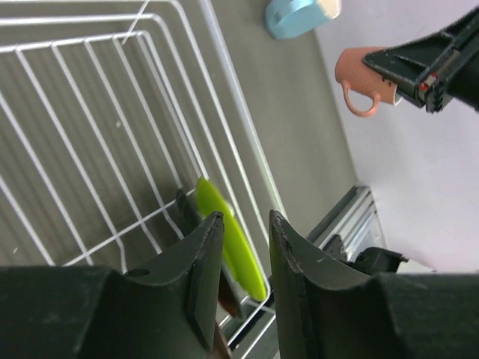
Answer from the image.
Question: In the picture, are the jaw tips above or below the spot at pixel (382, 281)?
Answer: Above.

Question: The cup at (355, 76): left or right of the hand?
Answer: Right.

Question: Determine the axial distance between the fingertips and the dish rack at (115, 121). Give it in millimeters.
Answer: 176 millimeters.

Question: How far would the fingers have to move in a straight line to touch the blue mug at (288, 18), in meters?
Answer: 0.450 meters.

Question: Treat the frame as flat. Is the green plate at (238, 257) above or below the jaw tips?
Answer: Below.

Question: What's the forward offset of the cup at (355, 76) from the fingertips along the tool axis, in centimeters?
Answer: 26.7 centimeters.

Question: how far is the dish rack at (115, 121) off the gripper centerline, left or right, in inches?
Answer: Left: 5.7 inches.

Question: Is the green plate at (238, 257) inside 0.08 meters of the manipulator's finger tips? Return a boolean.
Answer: False

